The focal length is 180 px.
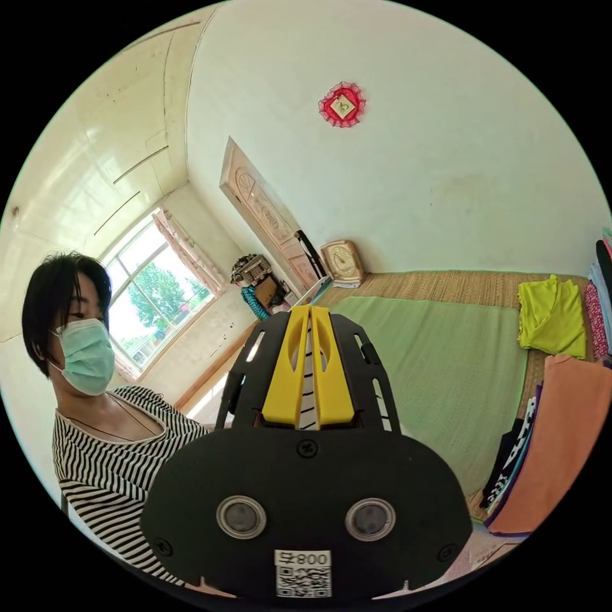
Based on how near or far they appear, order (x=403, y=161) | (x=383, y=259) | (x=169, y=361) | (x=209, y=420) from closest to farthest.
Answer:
(x=403, y=161) < (x=383, y=259) < (x=209, y=420) < (x=169, y=361)

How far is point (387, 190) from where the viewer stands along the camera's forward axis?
0.73 meters

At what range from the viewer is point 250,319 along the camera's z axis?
3.30 metres

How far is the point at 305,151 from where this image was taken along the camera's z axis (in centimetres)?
84.8

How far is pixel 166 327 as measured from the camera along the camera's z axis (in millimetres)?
2782

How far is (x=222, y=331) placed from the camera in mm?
3109

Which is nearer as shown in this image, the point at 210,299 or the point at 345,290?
the point at 345,290

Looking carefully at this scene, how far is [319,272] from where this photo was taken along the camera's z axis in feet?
5.73

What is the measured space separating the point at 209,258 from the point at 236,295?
0.85 m

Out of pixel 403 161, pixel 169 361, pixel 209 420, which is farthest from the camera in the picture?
pixel 169 361

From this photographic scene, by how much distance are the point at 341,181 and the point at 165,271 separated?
3.37 m

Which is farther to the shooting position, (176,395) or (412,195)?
(176,395)

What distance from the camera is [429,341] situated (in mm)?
601

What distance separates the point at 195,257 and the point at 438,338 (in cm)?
341.2

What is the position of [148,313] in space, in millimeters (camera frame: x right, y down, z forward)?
(-3063, 57, 2601)

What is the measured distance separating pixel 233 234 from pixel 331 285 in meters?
2.32

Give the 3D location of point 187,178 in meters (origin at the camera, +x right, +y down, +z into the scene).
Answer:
(-2.201, -2.398, 2.276)

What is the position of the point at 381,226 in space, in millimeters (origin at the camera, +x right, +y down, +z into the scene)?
(432, -492, 932)

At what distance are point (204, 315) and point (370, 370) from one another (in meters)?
3.45

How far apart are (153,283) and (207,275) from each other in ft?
3.78

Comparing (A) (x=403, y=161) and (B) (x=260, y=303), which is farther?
(B) (x=260, y=303)

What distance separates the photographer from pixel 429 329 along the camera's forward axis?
2.095 feet

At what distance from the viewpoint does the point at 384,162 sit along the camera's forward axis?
630mm
